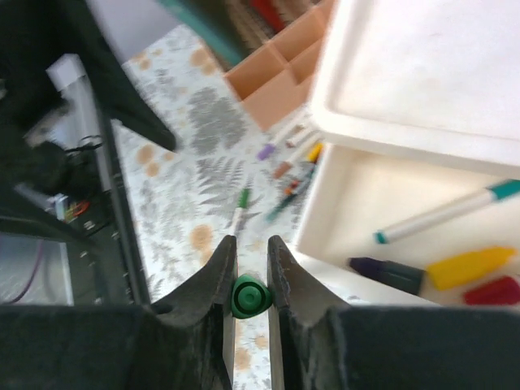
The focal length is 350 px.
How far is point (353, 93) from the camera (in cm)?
26.2
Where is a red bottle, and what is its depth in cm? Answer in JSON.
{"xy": [506, 290], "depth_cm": 24.0}
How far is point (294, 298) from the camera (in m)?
0.080
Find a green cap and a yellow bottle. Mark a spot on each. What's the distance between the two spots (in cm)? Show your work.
Green cap: at (250, 304), depth ≈ 10.8 cm
Yellow bottle: at (458, 270), depth ≈ 25.7 cm
Difference across the image ≈ 15.3 cm
Depth difference = 25.7 − 10.8 = 14.9 cm
Total distance = √(difference across the image² + depth difference²) = √(15.3² + 14.9²) = 21.4 cm
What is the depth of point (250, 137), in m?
0.581
